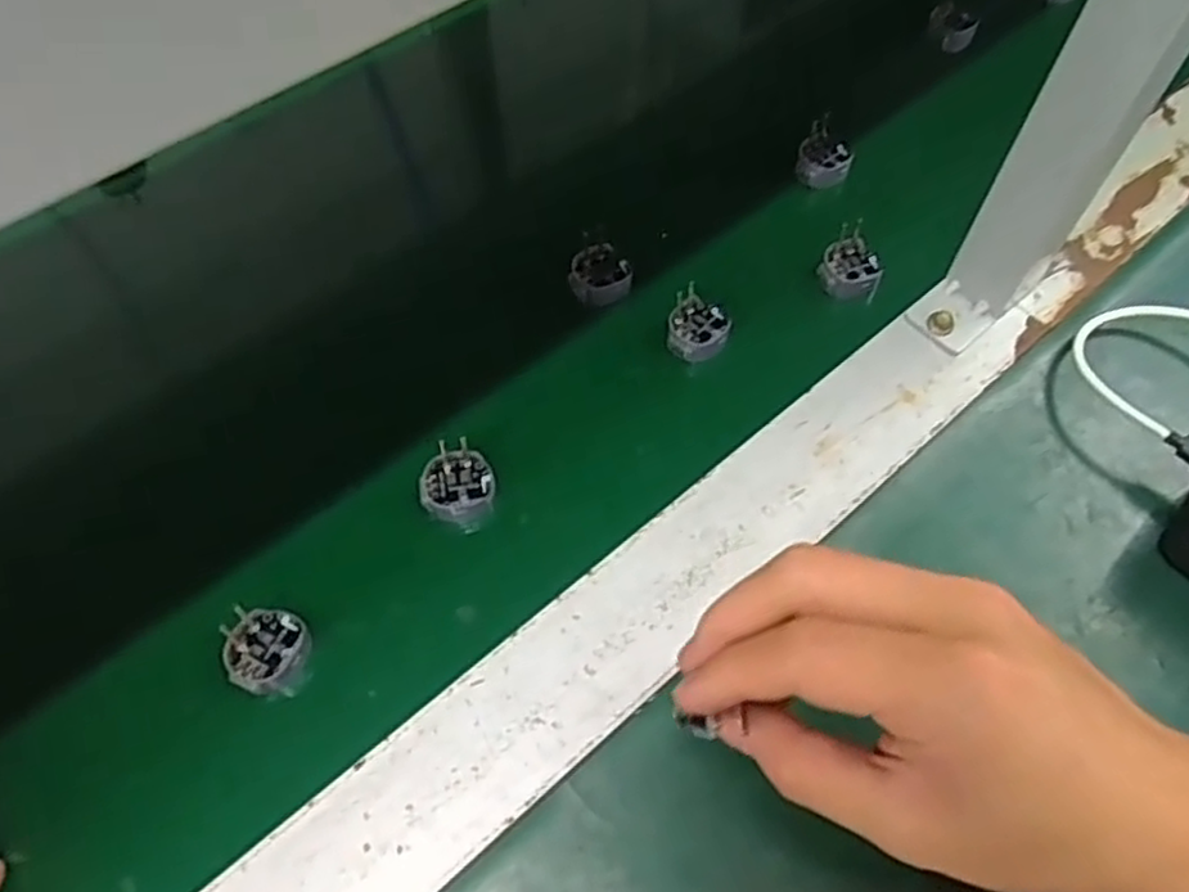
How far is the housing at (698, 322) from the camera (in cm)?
40.6
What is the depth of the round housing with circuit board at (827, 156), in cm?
46.2
